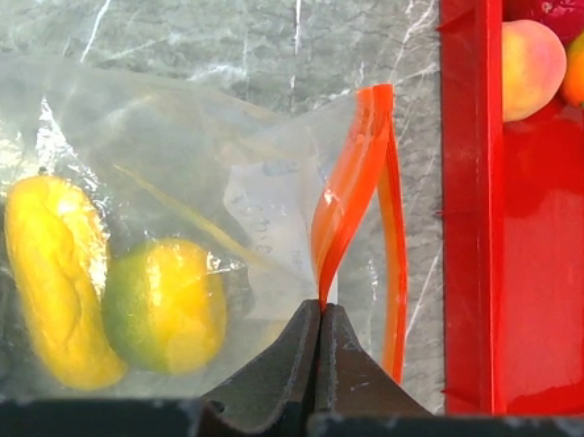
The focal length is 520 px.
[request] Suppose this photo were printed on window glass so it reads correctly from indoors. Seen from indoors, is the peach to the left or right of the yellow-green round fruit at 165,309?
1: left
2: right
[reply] 2
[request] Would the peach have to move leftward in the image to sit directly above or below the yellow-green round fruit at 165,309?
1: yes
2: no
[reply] 1
